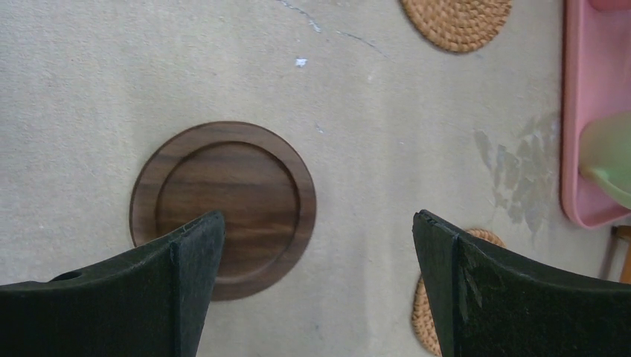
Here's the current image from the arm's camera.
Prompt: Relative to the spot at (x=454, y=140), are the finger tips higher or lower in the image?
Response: lower

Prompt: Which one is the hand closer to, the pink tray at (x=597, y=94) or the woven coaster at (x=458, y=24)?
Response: woven coaster

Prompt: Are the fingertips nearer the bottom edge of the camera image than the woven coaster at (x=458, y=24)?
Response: yes

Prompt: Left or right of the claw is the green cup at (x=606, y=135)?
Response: right

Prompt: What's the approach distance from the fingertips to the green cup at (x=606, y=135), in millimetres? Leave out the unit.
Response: 115

